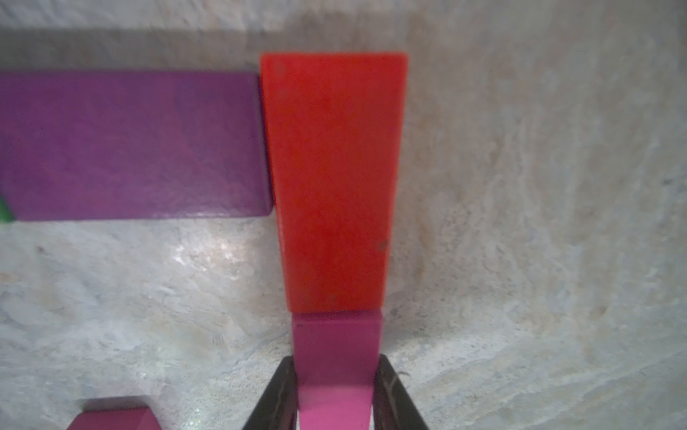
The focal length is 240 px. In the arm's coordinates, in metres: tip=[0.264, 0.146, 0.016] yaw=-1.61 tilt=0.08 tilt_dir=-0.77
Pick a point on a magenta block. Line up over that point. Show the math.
Magenta block: pixel (336, 335)
Going straight down, the gripper lands at: (335, 363)
Offset right in the image ≈ -0.001 m
Offset up in the image ≈ 0.025 m
Image right, in the arm's axes = (cos(yaw), sin(yaw)) = (cos(-1.61), sin(-1.61)) = (-0.039, -0.999)
Image up, in the arm's axes = (-sin(yaw), cos(yaw)) = (0.999, -0.039)
Move = offset right × image right + offset up × image up = -0.001 × (-0.039, -0.999) + 0.025 × (0.999, -0.039) = (0.025, 0.000) m
New position = tip + move = (0.264, 0.146) + (0.025, 0.000) = (0.289, 0.146) m
Distance to move = √(0.025² + 0.000²) = 0.025 m
Lined up before moving (within 0.02 m)? 0.025 ≥ 0.02, so no
